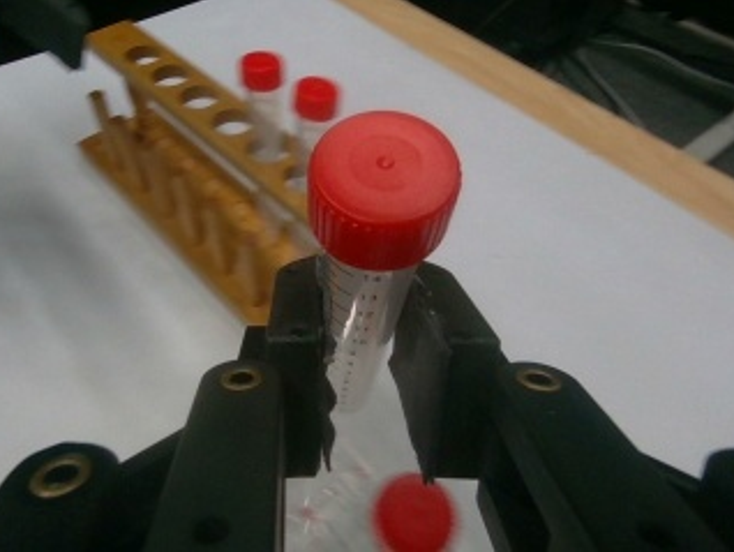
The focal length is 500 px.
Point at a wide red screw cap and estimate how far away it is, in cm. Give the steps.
Location: (261, 70)
Opposite edges: (261, 51), (261, 91)
Apparent size = 91 - 51 = 40 px
Real size ~ 1.9 cm
Distance from the camera = focal length * real size / apparent size = 500 * 1.9 / 40 = 23.8 cm
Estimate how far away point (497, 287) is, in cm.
32.1
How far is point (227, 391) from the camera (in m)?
0.07
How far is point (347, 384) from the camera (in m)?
0.11
